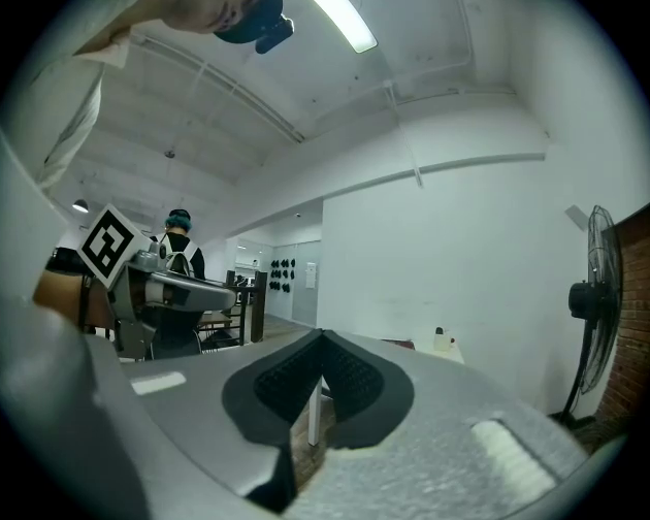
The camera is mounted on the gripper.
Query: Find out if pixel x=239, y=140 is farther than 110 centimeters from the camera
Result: Yes.
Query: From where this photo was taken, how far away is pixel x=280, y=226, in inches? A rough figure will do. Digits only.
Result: 182
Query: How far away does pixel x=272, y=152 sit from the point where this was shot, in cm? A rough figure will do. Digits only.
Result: 256
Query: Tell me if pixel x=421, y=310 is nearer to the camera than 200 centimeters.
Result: Yes.
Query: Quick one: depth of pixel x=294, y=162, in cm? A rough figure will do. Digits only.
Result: 206
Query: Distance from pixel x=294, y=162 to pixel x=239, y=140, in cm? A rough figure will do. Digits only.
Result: 131
